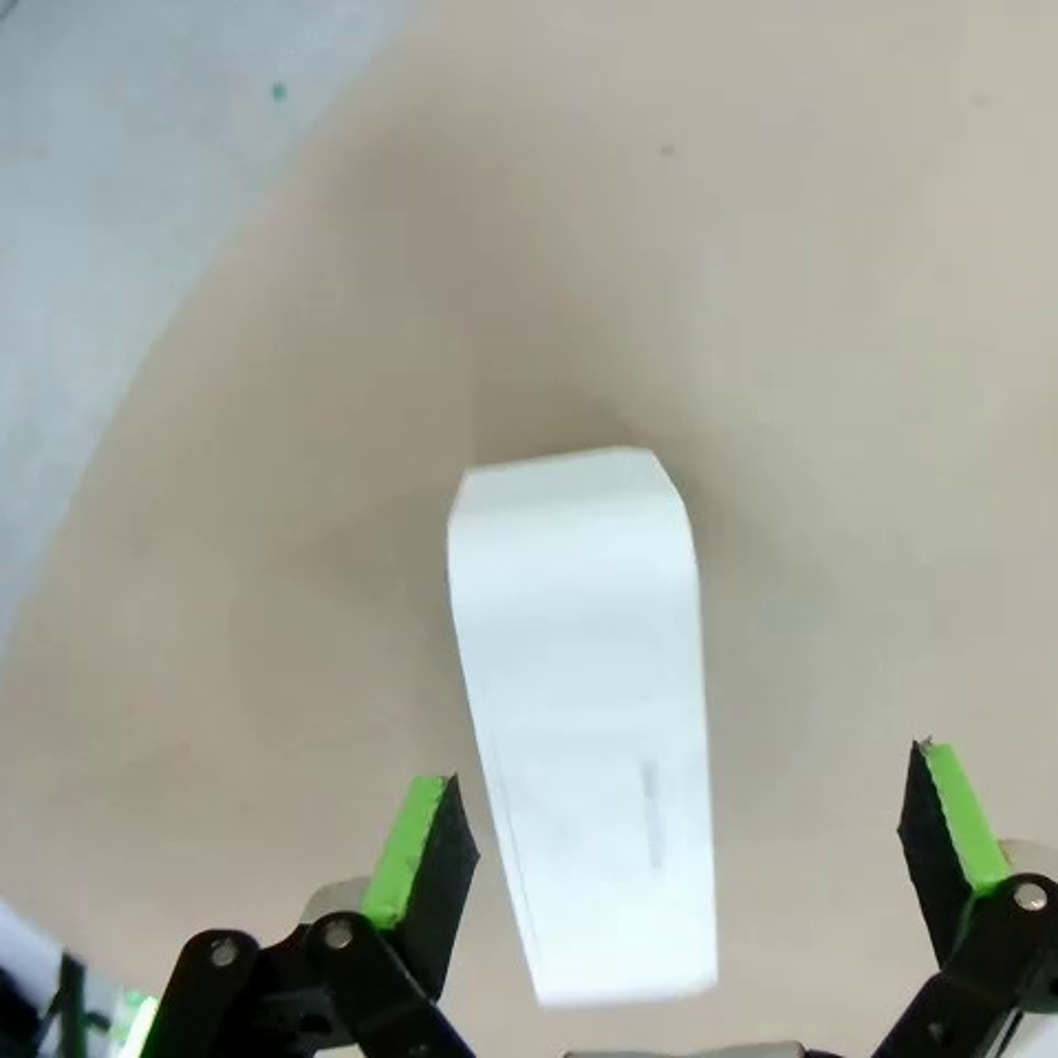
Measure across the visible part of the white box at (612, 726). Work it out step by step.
True size ≈ 4.7 cm
Opposite edges: (479, 746), (706, 713)
Size in the image = sqrt((706 - 479)^2 + (746 - 713)^2) = 229 px
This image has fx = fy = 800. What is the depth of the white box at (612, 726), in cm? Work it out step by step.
Distance from the camera = focal length * true size / size in the image = 800 * 4.7 / 229 = 16.4 cm
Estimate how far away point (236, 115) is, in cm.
86.9
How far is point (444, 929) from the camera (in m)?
0.115
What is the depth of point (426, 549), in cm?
22.1
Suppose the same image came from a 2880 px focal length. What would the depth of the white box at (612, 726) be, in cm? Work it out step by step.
Distance from the camera = focal length * true size / size in the image = 2880 * 4.7 / 229 = 59.1 cm
